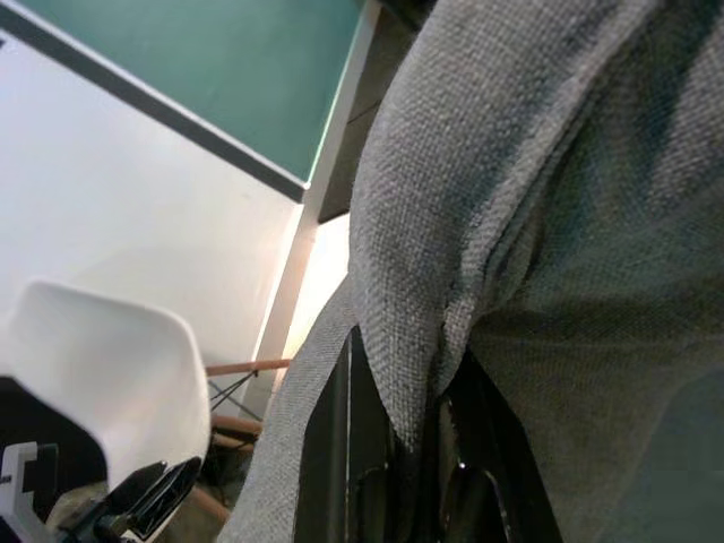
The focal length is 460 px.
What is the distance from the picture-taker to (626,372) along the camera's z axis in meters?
0.100

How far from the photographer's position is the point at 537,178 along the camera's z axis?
65 mm

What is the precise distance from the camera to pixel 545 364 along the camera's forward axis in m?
0.099

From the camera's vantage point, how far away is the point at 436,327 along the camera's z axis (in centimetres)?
7.3

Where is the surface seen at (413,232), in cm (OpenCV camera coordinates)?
(0.8, -0.5, 7.0)

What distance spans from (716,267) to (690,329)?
1.6cm

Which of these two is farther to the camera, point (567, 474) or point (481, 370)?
point (567, 474)

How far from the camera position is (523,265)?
77 mm

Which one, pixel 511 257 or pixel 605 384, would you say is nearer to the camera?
pixel 511 257

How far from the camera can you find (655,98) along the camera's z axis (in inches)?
2.49

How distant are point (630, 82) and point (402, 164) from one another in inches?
1.30

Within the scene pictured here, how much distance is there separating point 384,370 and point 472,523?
0.025m

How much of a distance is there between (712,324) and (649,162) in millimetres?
37

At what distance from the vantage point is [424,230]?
0.230 ft

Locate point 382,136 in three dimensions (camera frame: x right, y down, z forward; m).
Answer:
(0.003, -0.021, 0.073)

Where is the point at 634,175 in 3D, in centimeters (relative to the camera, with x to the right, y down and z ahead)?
(4.1, -1.4, 6.8)

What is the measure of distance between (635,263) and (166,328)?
879 millimetres

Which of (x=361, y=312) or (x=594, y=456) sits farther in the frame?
(x=594, y=456)

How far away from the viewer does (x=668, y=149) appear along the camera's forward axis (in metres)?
0.065

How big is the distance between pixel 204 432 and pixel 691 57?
830 mm

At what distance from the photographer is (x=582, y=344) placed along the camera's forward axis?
0.094 meters
